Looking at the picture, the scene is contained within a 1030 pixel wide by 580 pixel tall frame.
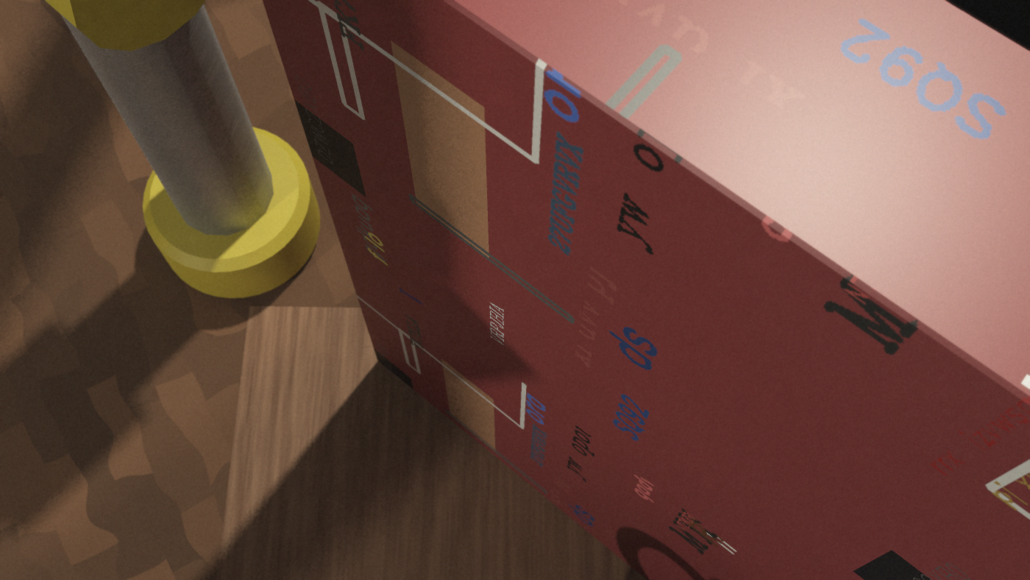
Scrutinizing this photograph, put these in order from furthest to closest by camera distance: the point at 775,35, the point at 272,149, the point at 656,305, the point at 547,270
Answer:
the point at 272,149
the point at 547,270
the point at 656,305
the point at 775,35

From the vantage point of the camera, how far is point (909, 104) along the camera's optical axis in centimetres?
17.8

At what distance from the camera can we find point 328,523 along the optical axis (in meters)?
0.433

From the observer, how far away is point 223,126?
1.266 feet

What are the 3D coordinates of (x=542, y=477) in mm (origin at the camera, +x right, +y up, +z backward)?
(10, -71, -413)

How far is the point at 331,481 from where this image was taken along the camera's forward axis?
440 millimetres

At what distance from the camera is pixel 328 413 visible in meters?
0.451

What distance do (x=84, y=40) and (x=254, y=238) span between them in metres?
0.129

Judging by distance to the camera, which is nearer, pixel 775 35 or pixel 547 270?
pixel 775 35

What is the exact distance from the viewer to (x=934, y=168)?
173 mm

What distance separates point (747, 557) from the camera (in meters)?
0.311

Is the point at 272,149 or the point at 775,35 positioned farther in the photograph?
the point at 272,149

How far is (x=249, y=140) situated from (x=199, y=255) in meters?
0.059

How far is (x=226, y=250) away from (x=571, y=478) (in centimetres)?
17.1

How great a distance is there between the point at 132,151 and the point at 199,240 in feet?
0.281

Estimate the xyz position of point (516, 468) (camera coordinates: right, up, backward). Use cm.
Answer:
(0.0, -7.1, -43.4)

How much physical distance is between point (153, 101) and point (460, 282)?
0.431 ft

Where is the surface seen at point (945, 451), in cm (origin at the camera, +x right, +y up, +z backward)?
(7.3, -2.8, -18.6)

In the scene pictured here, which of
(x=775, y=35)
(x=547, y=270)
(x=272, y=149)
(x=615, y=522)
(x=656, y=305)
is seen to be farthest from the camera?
(x=272, y=149)

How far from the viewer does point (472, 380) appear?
1.224 ft

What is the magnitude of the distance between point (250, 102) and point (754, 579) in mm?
323

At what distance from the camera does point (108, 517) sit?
434mm
